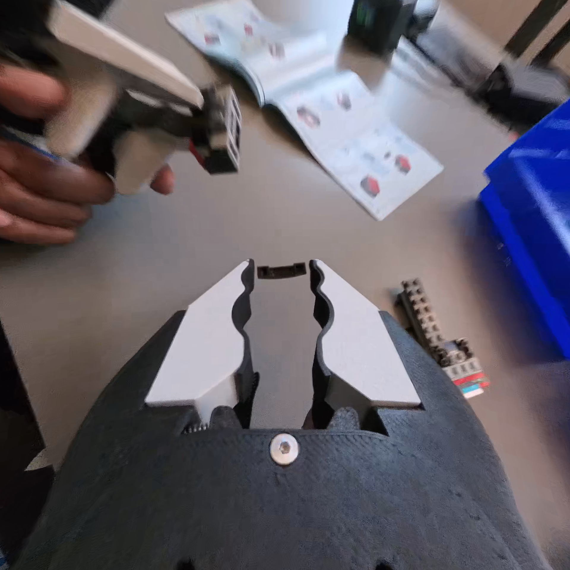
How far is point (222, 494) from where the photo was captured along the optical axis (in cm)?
4.4

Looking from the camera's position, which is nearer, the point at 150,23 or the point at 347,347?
the point at 347,347

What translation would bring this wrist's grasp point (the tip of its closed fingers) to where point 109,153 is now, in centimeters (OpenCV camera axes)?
(-11.5, -7.2, 0.6)

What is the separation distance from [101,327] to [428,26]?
25.48 inches

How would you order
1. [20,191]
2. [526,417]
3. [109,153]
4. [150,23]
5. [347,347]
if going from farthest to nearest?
[150,23] → [526,417] → [109,153] → [20,191] → [347,347]

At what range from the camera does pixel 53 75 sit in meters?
0.12

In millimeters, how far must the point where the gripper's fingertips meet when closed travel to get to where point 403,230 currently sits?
159

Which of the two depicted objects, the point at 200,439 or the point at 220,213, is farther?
the point at 220,213

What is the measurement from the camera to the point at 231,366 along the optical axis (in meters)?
0.07

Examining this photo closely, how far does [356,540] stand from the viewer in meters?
0.04

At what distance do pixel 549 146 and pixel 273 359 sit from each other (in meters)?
0.33

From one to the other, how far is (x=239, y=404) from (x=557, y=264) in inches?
11.09

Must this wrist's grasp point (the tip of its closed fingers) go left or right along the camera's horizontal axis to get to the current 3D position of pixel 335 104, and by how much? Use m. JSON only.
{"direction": "right", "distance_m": 0.060}

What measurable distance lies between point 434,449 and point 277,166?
0.841 feet

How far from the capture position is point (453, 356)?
0.18 metres

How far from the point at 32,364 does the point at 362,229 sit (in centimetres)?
27.7

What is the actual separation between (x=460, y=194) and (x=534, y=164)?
6.4cm

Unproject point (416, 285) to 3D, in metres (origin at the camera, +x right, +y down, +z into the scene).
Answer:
(0.115, 0.001, 0.208)

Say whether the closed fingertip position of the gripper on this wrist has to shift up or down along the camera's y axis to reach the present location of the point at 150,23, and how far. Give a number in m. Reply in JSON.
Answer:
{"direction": "up", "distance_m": 0.313}

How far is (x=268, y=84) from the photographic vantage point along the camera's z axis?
26.9 centimetres

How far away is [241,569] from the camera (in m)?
0.04

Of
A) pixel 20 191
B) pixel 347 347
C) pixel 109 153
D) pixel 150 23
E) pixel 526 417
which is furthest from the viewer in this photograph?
pixel 150 23

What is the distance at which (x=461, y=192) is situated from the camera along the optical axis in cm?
27.8

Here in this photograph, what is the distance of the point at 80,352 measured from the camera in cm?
16.4

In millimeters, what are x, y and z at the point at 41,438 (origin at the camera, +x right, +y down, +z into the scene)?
(-147, 93, 145)

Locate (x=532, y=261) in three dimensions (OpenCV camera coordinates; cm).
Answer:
(22.6, -2.1, 21.8)

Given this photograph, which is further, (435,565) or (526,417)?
(526,417)
